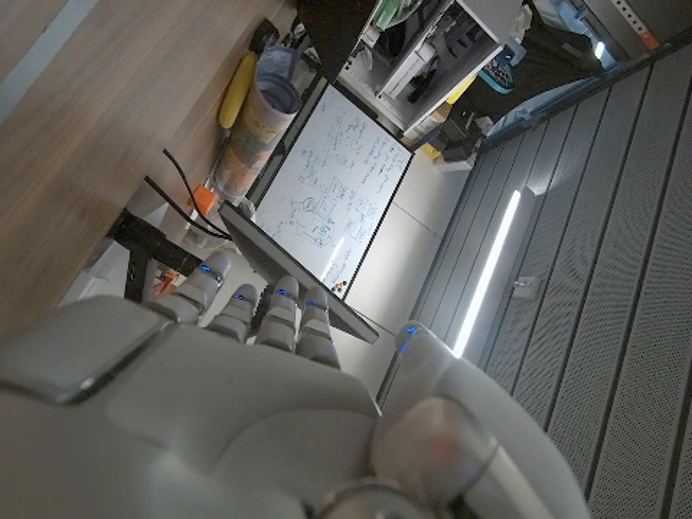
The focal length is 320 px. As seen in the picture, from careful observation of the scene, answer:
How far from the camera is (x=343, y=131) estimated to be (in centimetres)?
213.6

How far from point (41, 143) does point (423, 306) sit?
2433 millimetres

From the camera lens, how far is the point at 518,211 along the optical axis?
198.9 centimetres

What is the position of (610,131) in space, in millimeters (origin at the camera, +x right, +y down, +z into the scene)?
(1470, -656, 1853)

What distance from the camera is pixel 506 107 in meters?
2.314

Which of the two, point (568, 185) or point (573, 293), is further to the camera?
point (568, 185)

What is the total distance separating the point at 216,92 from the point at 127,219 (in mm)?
328

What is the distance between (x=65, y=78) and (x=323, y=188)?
1872mm

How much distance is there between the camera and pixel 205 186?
99.8cm

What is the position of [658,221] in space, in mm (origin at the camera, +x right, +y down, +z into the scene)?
(1305, -146, 1392)

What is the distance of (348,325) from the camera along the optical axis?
2.006ft

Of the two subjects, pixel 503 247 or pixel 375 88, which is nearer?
pixel 503 247

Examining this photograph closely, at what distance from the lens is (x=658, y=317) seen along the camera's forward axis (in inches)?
47.84

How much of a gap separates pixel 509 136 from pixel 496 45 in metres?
1.072

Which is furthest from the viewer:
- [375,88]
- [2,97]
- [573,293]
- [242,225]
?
[375,88]

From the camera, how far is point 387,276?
8.142ft

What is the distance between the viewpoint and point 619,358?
126.2 centimetres

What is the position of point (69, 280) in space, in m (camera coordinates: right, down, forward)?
(-0.345, 0.024, 0.386)

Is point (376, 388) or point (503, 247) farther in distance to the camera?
point (376, 388)

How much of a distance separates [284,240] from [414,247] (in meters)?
1.103

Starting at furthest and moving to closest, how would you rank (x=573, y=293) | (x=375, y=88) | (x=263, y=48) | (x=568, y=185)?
1. (x=375, y=88)
2. (x=568, y=185)
3. (x=573, y=293)
4. (x=263, y=48)

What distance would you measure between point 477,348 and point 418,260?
0.902 meters

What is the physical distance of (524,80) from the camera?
2.122m
